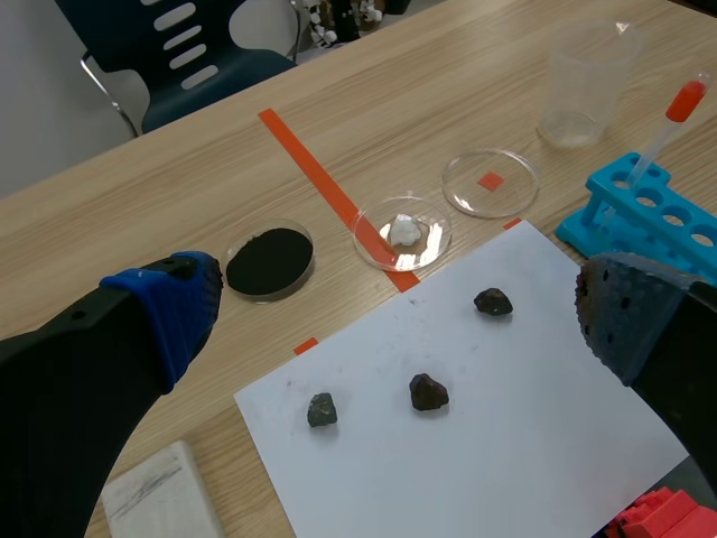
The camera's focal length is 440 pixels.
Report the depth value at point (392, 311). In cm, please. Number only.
37
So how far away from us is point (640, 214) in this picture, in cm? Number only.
30
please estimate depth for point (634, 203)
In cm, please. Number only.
31
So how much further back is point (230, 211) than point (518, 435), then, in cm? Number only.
16
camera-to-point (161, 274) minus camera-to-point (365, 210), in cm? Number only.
-34
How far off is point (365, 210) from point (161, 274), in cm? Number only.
35
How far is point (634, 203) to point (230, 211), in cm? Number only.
36
